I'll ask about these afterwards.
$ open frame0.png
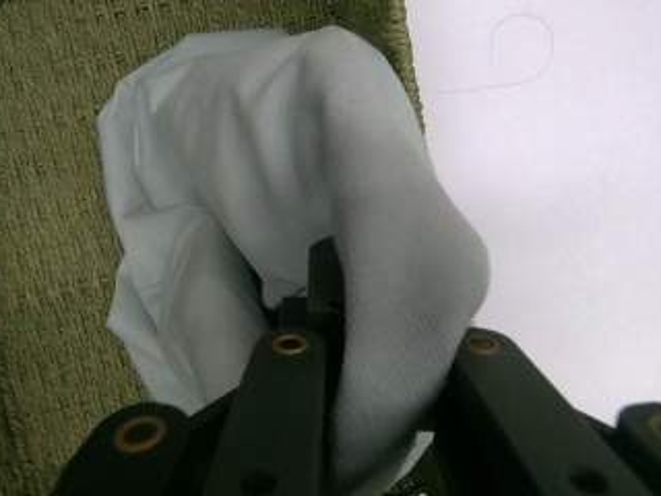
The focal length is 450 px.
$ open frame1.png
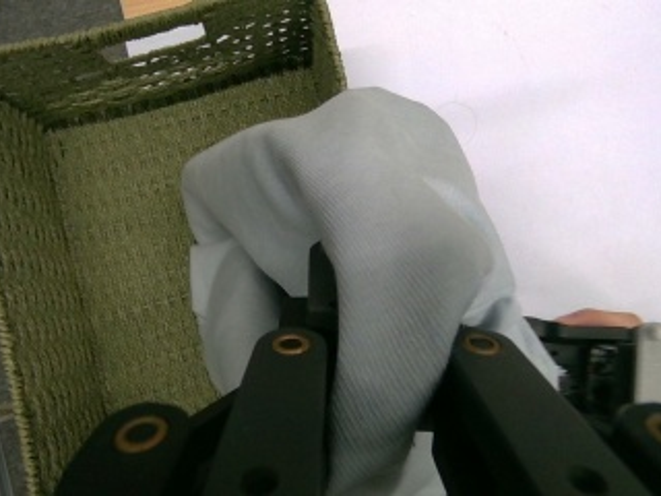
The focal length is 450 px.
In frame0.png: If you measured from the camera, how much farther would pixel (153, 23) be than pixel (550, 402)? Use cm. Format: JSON {"answer_cm": 19.9}
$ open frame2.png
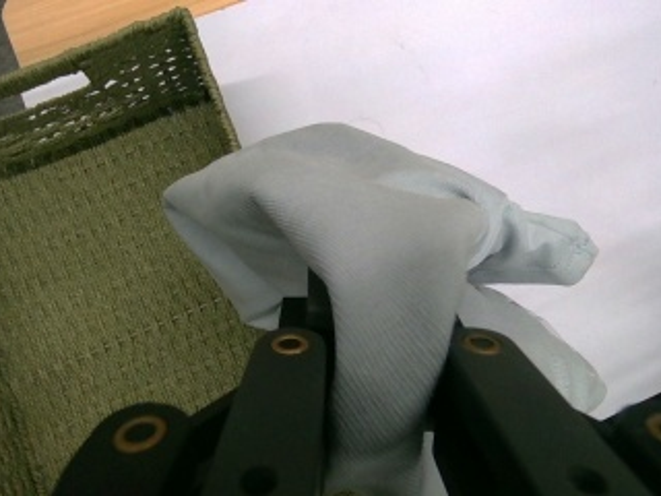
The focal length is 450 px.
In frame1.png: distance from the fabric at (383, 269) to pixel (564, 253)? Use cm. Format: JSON {"answer_cm": 40.4}
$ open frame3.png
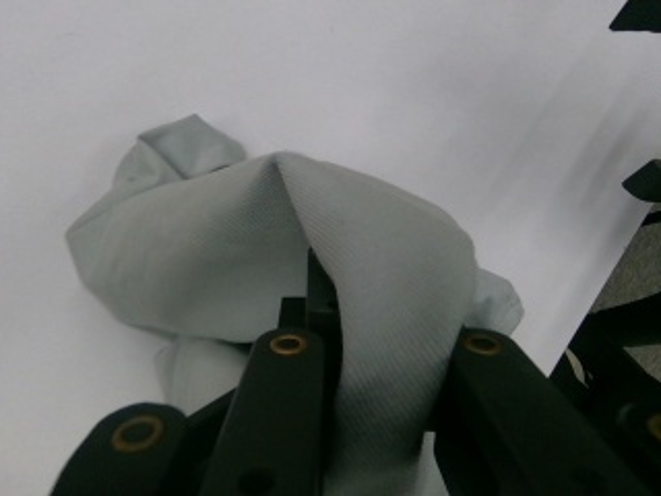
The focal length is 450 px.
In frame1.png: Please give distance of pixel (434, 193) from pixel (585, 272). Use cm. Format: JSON {"answer_cm": 39.9}
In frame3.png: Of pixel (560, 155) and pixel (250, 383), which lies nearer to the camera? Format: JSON {"answer": "pixel (250, 383)"}
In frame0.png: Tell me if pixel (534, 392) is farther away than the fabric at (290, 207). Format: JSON {"answer": false}
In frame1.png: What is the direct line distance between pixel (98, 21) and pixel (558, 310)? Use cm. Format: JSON {"answer_cm": 121.7}
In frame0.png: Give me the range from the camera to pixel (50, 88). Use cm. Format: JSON {"answer_cm": 25.9}
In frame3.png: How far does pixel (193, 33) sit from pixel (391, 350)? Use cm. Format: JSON {"answer_cm": 30.7}
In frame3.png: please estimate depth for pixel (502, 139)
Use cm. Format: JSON {"answer_cm": 34.1}
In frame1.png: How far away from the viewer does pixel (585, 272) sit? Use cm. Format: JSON {"answer_cm": 42.8}
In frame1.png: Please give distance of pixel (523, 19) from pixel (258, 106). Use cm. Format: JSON {"answer_cm": 26.9}
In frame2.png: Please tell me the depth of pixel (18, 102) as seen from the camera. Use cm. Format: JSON {"answer_cm": 39.2}
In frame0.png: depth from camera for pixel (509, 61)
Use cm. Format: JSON {"answer_cm": 29.3}
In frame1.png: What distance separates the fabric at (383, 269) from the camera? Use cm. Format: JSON {"answer_cm": 8.2}
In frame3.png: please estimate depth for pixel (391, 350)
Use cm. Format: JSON {"answer_cm": 7.6}
